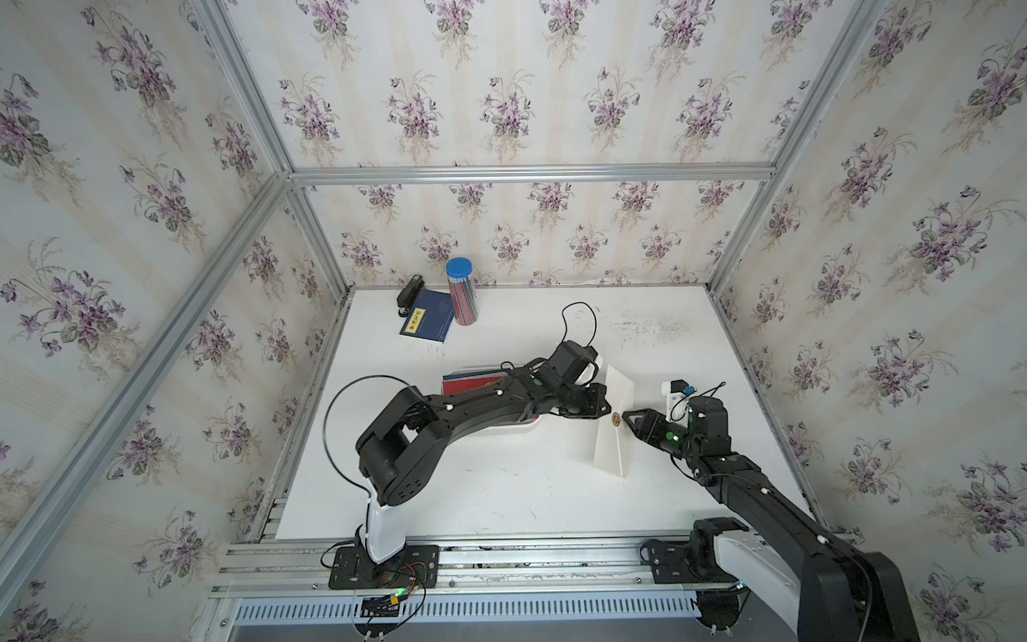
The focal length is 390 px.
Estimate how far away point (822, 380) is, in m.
0.867
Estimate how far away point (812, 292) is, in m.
0.894
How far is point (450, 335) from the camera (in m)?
1.116
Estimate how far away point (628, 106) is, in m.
0.883
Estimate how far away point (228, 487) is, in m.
0.794
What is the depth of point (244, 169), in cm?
83.4
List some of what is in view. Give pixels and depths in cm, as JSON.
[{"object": "black stapler", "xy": [407, 296], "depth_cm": 114.6}, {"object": "blue-lidded pencil tube", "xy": [460, 272], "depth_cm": 99.7}, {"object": "dark blue book", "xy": [431, 313], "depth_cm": 115.4}]
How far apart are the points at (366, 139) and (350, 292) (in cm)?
49.9
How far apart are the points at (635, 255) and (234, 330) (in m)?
1.045
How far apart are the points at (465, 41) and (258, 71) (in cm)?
43.3
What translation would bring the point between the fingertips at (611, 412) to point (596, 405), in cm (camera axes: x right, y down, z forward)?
-5.1, -3.4, -9.1
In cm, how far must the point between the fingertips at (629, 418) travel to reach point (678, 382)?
14.0
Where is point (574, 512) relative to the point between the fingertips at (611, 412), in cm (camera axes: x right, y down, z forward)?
-8.1, 20.6, -1.5
